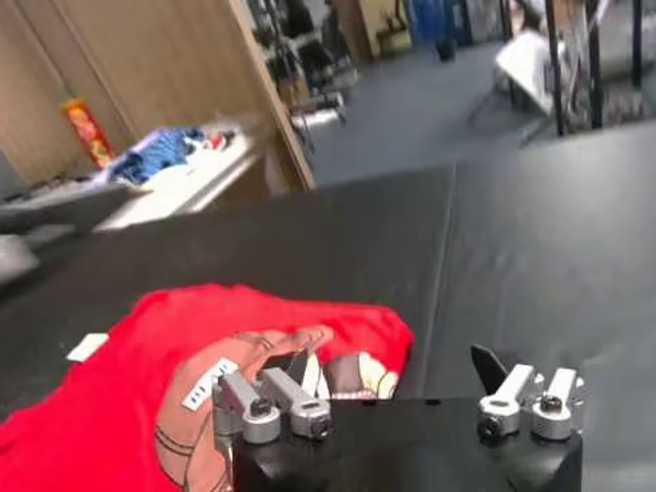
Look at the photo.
Input: Does the spot at (488, 58) sit beyond the 2.1 m mark from the camera?
Output: yes
Input: Estimate depth: the spot at (507, 96). Tell me briefly.
Output: That's 3.36 m.
Input: How much larger is the depth of the spot at (405, 95) than that of the spot at (358, 134)? Tell me briefly.
Output: 0.62 m behind.
Input: distance from the spot at (358, 134) to the spot at (191, 72)? Tell me briefly.
Output: It comes to 2.52 m.
